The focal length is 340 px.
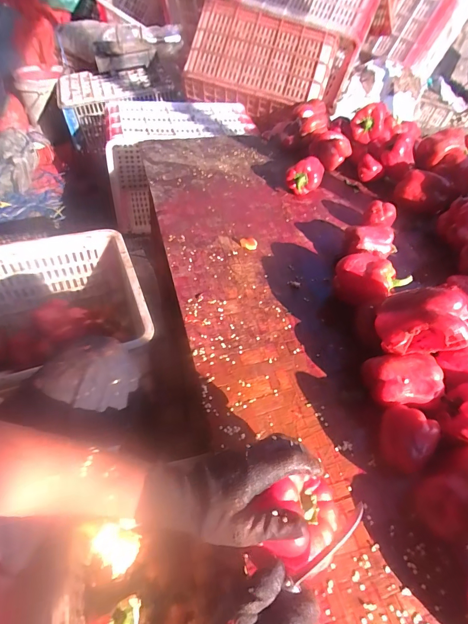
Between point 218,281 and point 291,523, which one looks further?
point 218,281

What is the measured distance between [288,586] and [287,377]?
0.845 feet

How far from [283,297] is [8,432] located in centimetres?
44.9

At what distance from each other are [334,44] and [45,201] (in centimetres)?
119.0

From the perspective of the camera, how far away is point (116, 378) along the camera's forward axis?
409 millimetres

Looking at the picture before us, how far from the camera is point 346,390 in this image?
49.7 centimetres

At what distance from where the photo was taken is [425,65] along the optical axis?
5.267ft

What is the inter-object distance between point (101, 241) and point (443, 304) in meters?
0.68

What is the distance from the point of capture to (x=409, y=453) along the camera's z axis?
0.41 metres

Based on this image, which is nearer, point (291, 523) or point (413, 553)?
point (291, 523)

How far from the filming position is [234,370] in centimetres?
50.6

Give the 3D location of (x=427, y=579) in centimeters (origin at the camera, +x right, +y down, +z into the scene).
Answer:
(20.0, 27.8, 36.5)

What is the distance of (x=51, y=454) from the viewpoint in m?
0.28

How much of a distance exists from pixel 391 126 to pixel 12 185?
129.8 centimetres

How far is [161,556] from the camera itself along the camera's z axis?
48.5 centimetres

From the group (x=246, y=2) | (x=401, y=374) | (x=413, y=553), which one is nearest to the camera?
(x=413, y=553)

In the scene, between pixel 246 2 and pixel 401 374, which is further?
pixel 246 2

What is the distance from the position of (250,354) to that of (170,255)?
264mm

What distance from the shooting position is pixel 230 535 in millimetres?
284

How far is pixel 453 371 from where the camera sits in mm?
468

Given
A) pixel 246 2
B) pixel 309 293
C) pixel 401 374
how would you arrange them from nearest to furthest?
pixel 401 374, pixel 309 293, pixel 246 2

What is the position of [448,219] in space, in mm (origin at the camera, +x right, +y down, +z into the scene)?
(447, -193, 727)

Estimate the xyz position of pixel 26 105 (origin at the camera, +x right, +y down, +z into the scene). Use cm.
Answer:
(-100.8, -100.3, 163.1)
